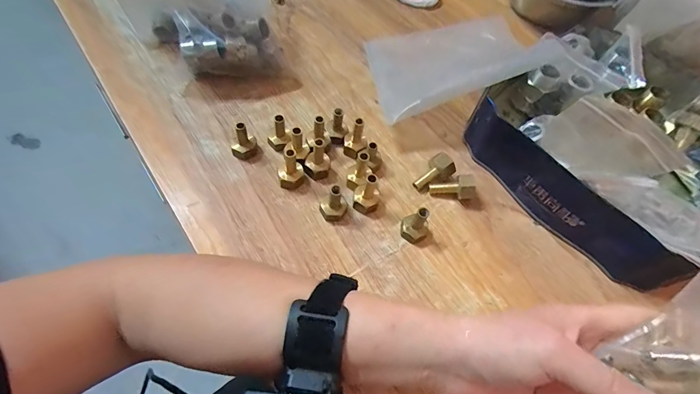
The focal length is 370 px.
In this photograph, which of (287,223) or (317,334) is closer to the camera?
(317,334)

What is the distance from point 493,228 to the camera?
13.82 inches

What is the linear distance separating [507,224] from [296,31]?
1.122 feet

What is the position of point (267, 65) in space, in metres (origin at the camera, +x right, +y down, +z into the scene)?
(-0.087, -0.140, 0.395)

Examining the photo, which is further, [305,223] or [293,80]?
[293,80]

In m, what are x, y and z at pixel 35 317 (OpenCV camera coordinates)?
(-0.174, 0.066, 0.206)

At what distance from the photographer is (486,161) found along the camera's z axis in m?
0.379

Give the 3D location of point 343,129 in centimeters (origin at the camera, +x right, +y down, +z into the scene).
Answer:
(-0.7, -6.7, 37.2)

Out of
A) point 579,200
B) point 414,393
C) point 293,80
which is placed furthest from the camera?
point 293,80

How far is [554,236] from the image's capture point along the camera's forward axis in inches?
13.95

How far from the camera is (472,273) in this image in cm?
32.5

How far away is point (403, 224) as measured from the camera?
0.335 metres

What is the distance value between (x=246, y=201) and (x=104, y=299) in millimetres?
140

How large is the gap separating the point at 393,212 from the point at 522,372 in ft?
0.595

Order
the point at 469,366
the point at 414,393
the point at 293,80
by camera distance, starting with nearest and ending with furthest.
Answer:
the point at 469,366 < the point at 414,393 < the point at 293,80

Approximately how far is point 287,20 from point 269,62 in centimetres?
13.8

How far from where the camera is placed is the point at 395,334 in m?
0.216

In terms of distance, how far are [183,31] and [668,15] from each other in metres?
0.524

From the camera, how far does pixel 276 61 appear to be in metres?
0.397

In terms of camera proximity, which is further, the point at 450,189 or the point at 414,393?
the point at 450,189

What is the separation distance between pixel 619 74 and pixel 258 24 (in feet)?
1.329

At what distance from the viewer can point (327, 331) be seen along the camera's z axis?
8.64 inches

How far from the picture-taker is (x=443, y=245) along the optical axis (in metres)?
0.335
